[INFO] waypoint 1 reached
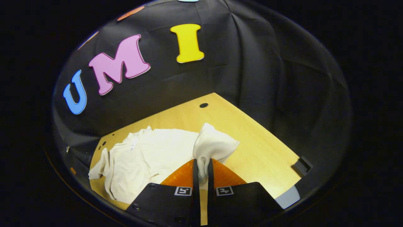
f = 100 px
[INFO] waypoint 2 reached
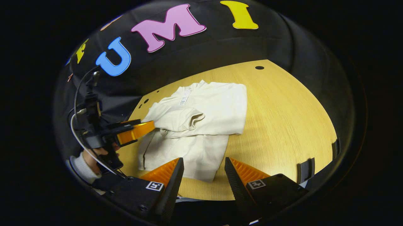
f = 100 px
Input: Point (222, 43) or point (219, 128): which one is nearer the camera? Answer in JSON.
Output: {"answer": "point (219, 128)"}
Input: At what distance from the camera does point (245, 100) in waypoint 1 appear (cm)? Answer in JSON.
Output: {"answer_cm": 72.1}
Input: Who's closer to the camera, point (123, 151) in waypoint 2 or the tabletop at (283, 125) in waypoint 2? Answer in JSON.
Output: {"answer": "tabletop at (283, 125) in waypoint 2"}
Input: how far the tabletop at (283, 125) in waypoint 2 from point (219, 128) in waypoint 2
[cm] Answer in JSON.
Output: {"answer_cm": 19.4}
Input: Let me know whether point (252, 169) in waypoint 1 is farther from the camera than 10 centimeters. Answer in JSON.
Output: {"answer": true}
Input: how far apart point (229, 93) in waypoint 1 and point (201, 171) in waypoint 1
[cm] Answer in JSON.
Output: {"answer_cm": 72.9}
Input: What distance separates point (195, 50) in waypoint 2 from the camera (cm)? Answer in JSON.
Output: {"answer_cm": 48.7}
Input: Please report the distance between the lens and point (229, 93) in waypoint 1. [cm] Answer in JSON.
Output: {"answer_cm": 75.2}
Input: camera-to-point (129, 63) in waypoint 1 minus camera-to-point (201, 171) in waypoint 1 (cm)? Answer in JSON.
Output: {"answer_cm": 26.5}
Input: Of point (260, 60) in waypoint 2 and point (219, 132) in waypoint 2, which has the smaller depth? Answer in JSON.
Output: {"answer": "point (219, 132) in waypoint 2"}
